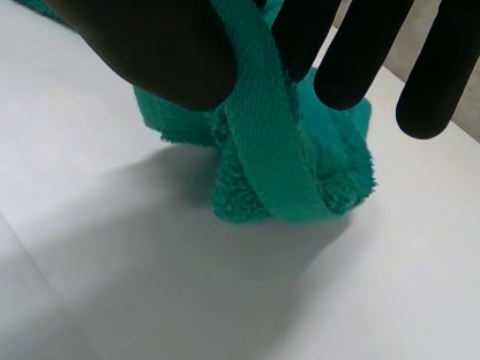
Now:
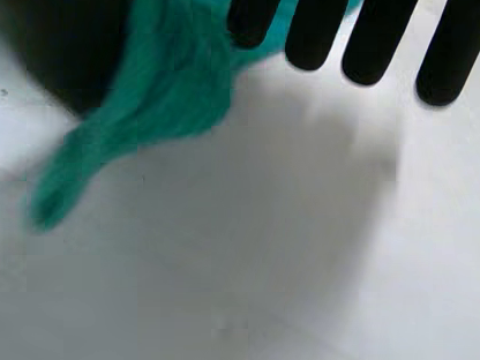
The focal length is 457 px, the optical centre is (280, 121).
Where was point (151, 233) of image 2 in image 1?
out of view
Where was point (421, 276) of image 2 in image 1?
out of view
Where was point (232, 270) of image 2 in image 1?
out of view
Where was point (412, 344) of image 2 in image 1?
out of view
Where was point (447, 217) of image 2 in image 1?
out of view
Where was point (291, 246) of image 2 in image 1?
out of view
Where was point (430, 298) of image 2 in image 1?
out of view
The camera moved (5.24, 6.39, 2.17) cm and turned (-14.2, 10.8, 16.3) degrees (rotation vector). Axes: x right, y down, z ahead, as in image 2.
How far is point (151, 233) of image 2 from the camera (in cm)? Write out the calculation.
In image 1: out of view, so can't triangulate
Depth ≈ 11.7 cm
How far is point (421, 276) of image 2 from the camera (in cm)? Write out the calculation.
In image 1: out of view, so can't triangulate
Depth ≈ 14.3 cm
